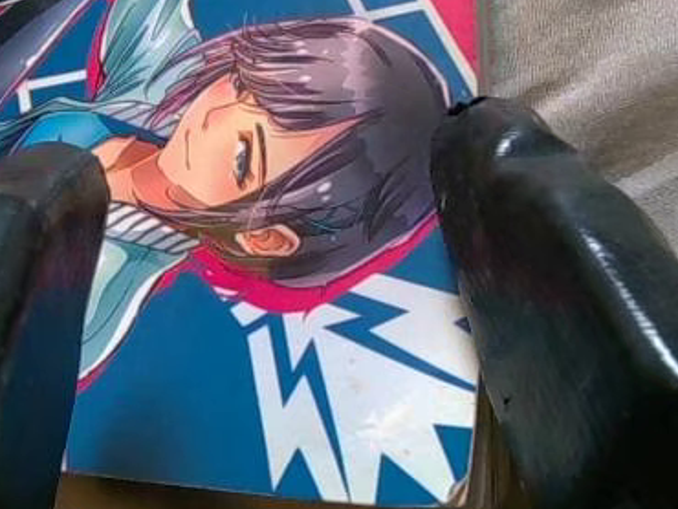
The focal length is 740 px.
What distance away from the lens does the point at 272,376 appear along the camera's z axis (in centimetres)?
11.5

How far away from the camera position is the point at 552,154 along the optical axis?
0.097 m

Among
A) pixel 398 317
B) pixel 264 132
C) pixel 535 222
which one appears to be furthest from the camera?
pixel 264 132

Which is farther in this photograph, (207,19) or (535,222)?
(207,19)

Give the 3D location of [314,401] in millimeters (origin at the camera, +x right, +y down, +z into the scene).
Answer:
(-4, 22, 111)

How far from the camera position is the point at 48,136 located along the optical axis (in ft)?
0.488

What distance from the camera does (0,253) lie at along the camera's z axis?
62 millimetres

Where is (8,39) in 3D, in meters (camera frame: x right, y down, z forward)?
(-0.079, -0.051, 0.163)

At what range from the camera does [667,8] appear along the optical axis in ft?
0.372

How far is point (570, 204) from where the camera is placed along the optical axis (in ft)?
0.252

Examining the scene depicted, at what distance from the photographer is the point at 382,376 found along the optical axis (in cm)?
10.9

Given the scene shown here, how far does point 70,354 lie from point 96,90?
0.080 meters

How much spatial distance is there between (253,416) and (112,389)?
0.089ft

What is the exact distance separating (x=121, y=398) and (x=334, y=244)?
44mm

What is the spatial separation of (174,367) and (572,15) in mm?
86

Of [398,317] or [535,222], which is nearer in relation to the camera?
[535,222]

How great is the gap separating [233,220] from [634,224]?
0.234 ft

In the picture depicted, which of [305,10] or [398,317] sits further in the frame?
[305,10]

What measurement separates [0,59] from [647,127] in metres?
0.137

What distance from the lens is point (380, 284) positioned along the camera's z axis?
11.4 centimetres

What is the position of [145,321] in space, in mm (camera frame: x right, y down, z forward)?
(-34, 12, 126)

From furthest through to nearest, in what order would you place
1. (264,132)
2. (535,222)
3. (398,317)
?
(264,132), (398,317), (535,222)

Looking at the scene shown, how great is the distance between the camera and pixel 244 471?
0.366ft
